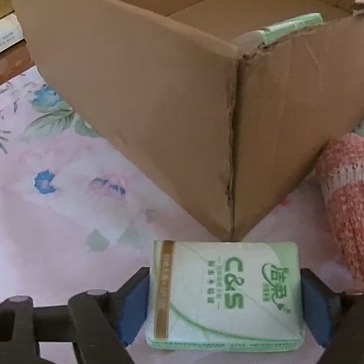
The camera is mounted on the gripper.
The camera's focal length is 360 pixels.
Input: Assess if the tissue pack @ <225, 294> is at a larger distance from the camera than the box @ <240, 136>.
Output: Yes.
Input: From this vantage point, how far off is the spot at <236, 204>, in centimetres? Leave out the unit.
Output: 14.4
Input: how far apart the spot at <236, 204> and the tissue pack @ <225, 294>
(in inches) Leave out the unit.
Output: 1.4
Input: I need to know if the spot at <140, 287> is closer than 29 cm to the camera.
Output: Yes.
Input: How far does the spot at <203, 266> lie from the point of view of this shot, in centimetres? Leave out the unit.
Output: 14.4
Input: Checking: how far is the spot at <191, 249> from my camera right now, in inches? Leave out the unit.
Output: 5.9
